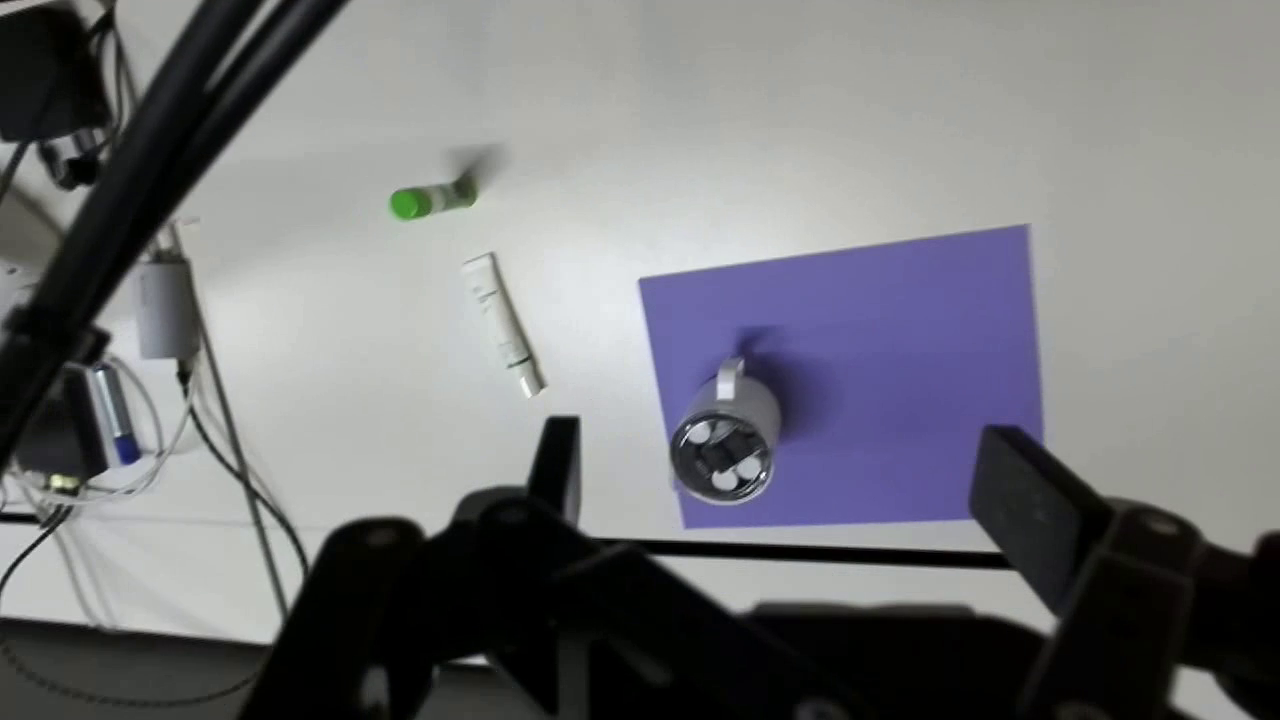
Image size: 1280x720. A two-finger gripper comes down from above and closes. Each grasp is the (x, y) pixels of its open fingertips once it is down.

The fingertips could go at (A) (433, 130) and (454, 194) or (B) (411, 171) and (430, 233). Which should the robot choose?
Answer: B

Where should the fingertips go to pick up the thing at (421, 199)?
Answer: [[419, 175], [437, 225]]

